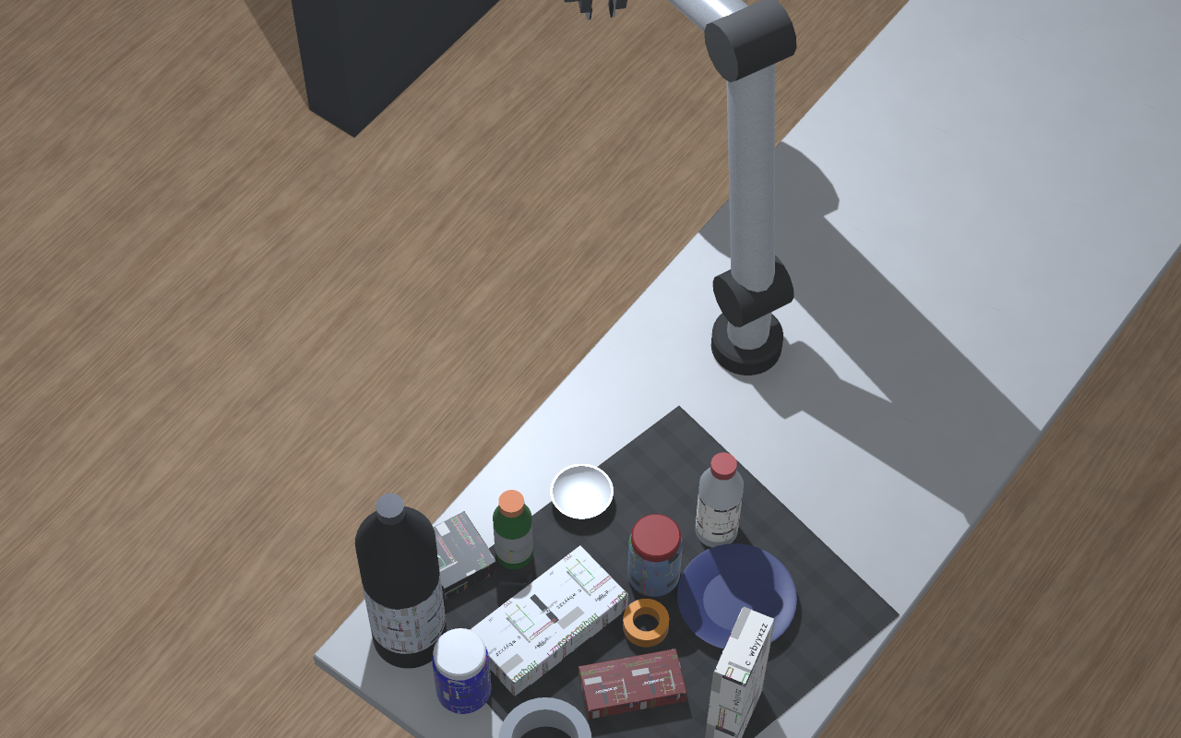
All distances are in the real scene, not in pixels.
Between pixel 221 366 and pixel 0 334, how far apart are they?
1.263 ft

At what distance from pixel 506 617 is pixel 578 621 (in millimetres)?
84

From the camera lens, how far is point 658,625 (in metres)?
2.453

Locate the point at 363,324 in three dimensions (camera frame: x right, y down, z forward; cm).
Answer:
(-38.4, -7.6, 353.0)

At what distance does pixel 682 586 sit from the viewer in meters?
2.486

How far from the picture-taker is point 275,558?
10.775 feet

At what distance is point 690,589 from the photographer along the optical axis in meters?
2.487

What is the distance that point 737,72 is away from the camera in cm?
225.0

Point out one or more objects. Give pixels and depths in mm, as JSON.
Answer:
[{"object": "box", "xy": [632, 684], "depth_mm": 2406}, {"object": "jar", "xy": [461, 671], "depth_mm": 2326}]

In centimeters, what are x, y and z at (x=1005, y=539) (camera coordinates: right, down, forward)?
(65.9, 27.1, 330.9)

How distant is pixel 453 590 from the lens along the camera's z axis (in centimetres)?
248.5

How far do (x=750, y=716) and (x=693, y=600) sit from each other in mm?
159

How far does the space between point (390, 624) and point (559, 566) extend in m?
0.233

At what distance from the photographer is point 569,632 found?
7.961 feet

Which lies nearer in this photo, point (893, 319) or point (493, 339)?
point (893, 319)

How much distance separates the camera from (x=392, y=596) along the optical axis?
2.287m

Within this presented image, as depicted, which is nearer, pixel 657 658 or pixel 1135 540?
pixel 657 658

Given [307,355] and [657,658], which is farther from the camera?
[307,355]
